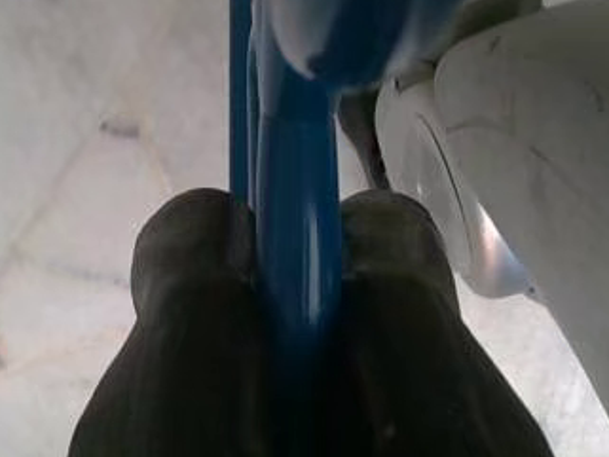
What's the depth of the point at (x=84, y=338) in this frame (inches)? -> 25.3 in.
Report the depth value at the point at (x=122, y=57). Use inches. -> 23.2 in.
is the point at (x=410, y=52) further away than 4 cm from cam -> Yes.
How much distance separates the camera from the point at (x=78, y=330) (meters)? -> 0.641 m.
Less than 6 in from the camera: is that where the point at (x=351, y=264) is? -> Yes.
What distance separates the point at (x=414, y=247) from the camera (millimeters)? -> 85 mm.
